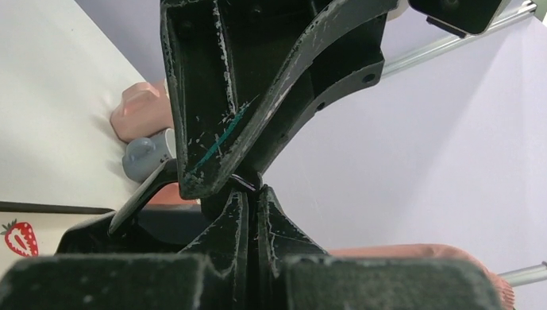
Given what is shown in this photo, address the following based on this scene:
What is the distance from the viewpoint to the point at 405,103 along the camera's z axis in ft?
2.933

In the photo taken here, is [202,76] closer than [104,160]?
Yes

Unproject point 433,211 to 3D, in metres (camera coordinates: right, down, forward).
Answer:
(0.338, 0.119, 0.741)

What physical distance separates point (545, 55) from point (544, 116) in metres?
0.180

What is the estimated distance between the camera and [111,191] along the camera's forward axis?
0.470 m

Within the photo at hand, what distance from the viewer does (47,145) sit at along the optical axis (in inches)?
15.17

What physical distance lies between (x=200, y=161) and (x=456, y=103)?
2.864ft

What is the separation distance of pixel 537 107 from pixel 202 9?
2.942 feet

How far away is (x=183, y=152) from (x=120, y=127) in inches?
17.65

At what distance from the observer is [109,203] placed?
1.490ft

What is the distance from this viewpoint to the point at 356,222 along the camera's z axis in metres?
0.776

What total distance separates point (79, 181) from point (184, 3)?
359 millimetres

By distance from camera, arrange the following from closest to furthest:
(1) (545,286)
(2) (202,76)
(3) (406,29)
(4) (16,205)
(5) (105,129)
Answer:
(2) (202,76), (4) (16,205), (5) (105,129), (1) (545,286), (3) (406,29)

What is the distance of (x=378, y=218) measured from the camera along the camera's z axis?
0.767 m

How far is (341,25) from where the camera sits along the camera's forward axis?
139 mm

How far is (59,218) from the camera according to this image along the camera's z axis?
13.97 inches

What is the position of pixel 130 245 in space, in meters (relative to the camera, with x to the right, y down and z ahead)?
(-0.070, 0.044, 0.164)

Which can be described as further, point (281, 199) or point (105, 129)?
point (281, 199)

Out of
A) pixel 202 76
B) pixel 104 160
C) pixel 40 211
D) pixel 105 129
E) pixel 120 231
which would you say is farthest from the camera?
pixel 105 129

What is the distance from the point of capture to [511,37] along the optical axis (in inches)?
35.23

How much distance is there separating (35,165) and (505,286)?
528mm

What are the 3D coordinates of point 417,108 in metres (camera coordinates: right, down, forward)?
(0.361, -0.117, 0.878)

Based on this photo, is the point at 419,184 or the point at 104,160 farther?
the point at 419,184
